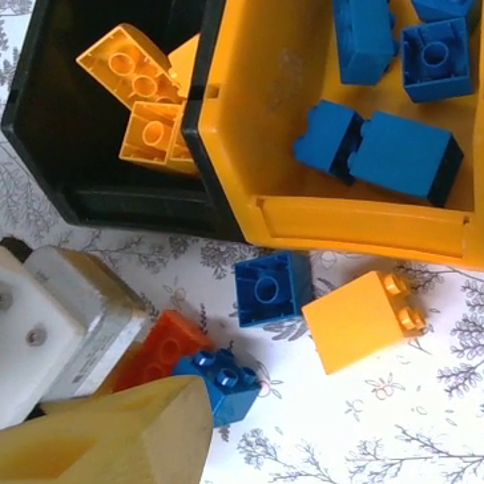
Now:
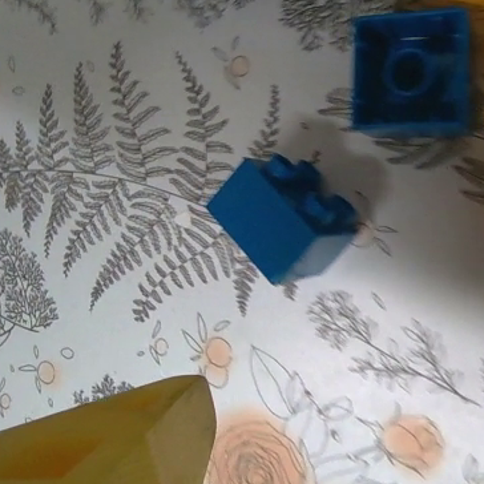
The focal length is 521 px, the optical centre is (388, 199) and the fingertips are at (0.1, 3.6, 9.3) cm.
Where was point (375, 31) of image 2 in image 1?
[246, 269]
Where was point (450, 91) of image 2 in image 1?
[289, 297]
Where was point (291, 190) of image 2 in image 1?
[210, 371]
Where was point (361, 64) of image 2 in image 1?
[240, 289]
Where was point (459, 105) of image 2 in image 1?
[294, 304]
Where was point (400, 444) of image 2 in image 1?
out of view
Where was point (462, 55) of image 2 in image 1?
[291, 276]
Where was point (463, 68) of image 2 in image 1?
[293, 284]
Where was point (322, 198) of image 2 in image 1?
[229, 371]
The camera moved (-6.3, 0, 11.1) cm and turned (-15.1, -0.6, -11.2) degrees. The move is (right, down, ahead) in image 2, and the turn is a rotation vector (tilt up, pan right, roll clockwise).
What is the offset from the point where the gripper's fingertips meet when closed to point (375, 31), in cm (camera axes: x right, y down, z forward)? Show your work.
In image 1: (246, 269)
Lens distortion: small
With the camera's turn undone = (246, 269) rotated by (15.1, 0.6, 11.2) degrees = (254, 103)
Parallax in x = 254 − 375 = -121 px
Pixels from centre = 254 − 388 = -134 px
Depth = (focal length × move right − pixels from centre × move ahead) ÷ parallax = (521 × (-6.3) − (-134) × 11.1) ÷ (-121) = (-3282.3 − (-1487.4)) ÷ (-121) = -1794.9 ÷ (-121) = 14.8 cm
Right of the camera = (x − centre x) × depth ÷ focal length = (375 − 388) × 14.8 ÷ 521 = -0.4 cm
Down from the camera = (y − centre y) × depth ÷ focal length = (31 − 199) × 14.8 ÷ 521 = -4.8 cm
From the fingertips = (right, down, depth) − fingertips = (-0.4, -4.8, 14.8) − (0.1, 3.6, 9.3) = (-0.5, -8.4, 5.5) cm
Would closing now pinch that exact spot? no
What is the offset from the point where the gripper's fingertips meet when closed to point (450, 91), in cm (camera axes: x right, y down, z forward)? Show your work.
In image 1: (289, 297)
Lens distortion: small
With the camera's turn undone = (289, 297) rotated by (15.1, 0.6, 11.2) degrees = (292, 139)
Parallax in x = 292 − 450 = -158 px
Pixels from centre = 292 − 388 = -96 px
Depth = (focal length × move right − pixels from centre × move ahead) ÷ parallax = (521 × (-6.3) − (-96) × 11.1) ÷ (-158) = (-3282.3 − (-1065.6)) ÷ (-158) = -2216.7 ÷ (-158) = 14.0 cm
Right of the camera = (x − centre x) × depth ÷ focal length = (450 − 388) × 14.0 ÷ 521 = 1.7 cm
Down from the camera = (y − centre y) × depth ÷ focal length = (91 − 199) × 14.0 ÷ 521 = -2.9 cm
From the fingertips = (right, down, depth) − fingertips = (1.7, -2.9, 14.0) − (0.1, 3.6, 9.3) = (1.6, -6.5, 4.7) cm
Would closing now pinch that exact spot? no
